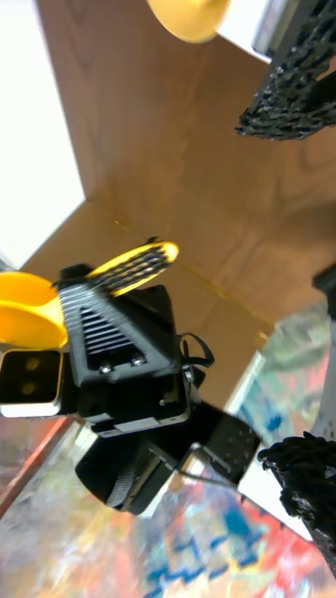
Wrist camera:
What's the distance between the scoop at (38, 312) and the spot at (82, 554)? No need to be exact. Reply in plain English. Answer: Somewhere around 94 cm.
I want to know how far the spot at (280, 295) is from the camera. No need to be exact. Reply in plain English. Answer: The spot at (280, 295) sits about 83 cm away.
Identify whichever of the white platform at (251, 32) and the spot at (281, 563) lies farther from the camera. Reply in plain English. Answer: The spot at (281, 563) is the farther one.
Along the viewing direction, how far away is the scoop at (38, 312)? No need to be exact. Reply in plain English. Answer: Roughly 17 cm.
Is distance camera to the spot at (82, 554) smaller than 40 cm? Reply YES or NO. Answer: NO
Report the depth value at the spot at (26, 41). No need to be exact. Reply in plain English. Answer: Approximately 56 cm.
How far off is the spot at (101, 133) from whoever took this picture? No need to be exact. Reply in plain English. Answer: About 72 cm from the camera.
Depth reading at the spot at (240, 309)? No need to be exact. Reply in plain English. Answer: That's 102 cm.
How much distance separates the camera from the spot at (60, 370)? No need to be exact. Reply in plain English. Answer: About 21 cm.
